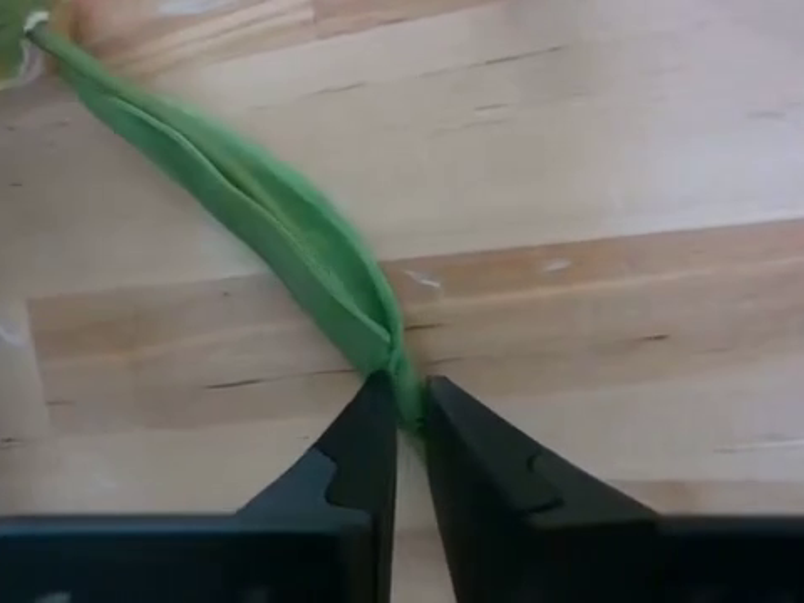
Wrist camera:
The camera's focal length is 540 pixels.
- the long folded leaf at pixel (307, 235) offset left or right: 2.3 cm left
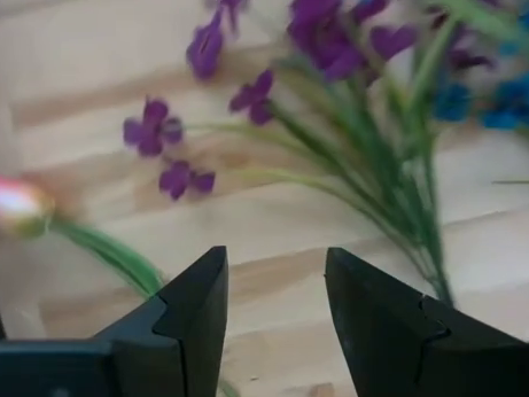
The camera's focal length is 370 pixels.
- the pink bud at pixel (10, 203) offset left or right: 16.0 cm left
